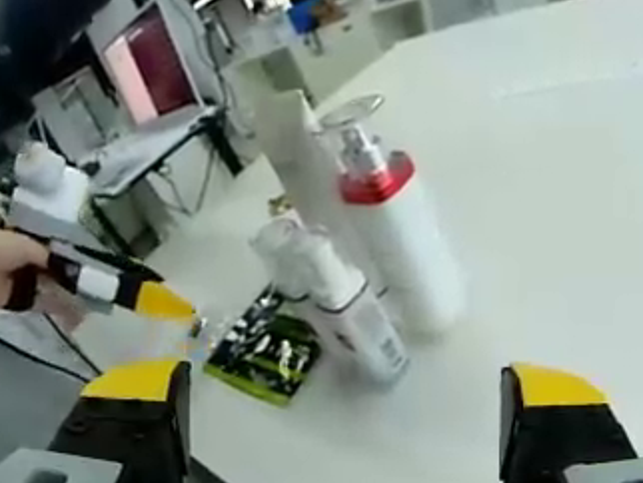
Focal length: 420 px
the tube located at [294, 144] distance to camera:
245mm
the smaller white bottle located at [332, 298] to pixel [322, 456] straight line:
111mm
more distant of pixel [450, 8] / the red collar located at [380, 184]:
pixel [450, 8]
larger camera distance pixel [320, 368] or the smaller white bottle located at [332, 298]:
pixel [320, 368]
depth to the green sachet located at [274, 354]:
342mm
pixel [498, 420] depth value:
213mm
